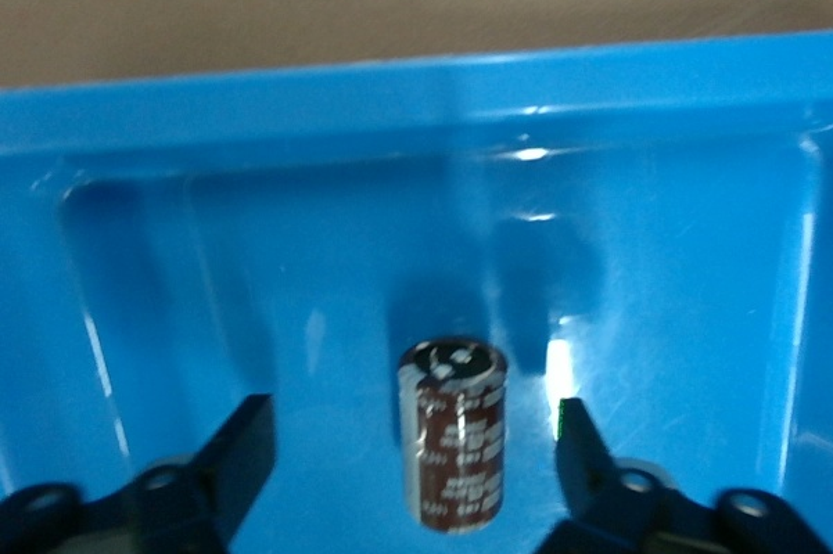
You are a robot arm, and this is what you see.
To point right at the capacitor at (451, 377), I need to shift 1.1 cm right and 2.5 cm up.
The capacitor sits 14.1 cm from the camera.
